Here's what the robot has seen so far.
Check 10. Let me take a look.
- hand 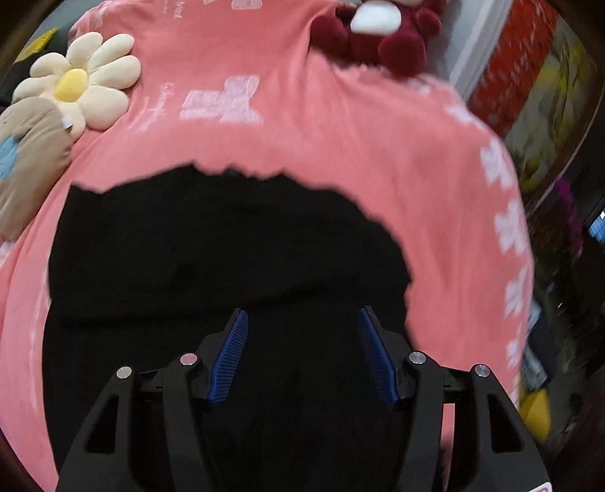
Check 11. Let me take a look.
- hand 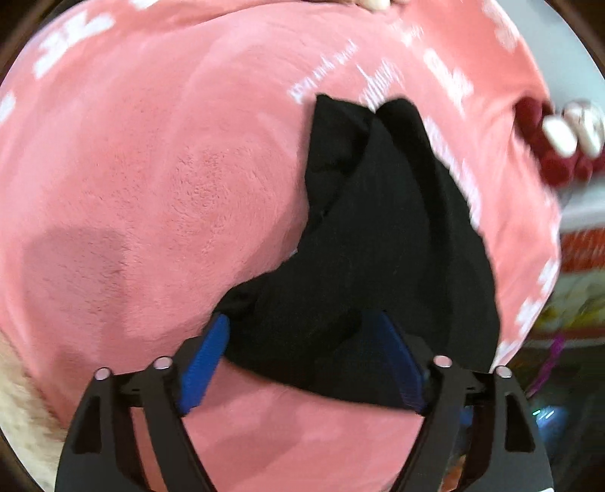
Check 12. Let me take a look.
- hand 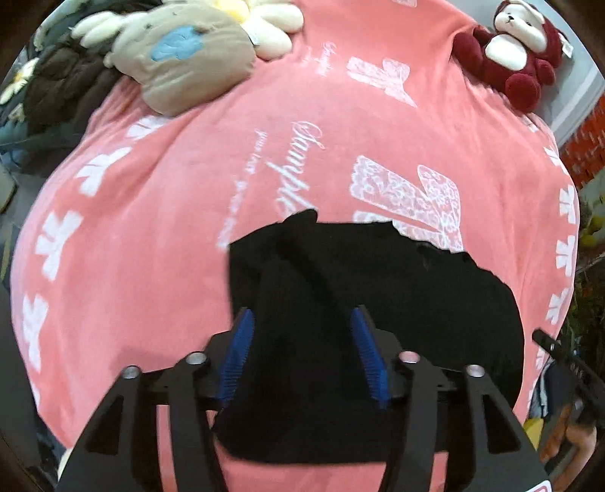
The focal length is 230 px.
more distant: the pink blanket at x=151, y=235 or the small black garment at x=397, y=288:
The pink blanket
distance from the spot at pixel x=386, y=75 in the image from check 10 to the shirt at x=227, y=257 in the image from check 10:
0.669 m
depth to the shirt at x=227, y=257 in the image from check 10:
0.218 m
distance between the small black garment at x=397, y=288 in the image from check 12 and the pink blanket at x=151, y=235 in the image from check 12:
0.267 m
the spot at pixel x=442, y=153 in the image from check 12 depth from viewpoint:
0.401 m
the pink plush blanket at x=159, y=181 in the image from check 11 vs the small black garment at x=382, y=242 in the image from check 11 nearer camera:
The pink plush blanket
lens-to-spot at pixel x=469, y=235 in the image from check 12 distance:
0.307 m
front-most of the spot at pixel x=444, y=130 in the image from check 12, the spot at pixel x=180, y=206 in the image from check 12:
The spot at pixel x=180, y=206 in the image from check 12
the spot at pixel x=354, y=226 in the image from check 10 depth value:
0.292 m
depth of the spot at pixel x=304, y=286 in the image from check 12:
0.193 m
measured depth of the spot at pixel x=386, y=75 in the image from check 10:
0.497 m
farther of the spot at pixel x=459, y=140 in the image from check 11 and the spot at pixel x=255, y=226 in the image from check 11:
The spot at pixel x=459, y=140 in the image from check 11
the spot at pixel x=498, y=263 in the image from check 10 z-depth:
0.352 m
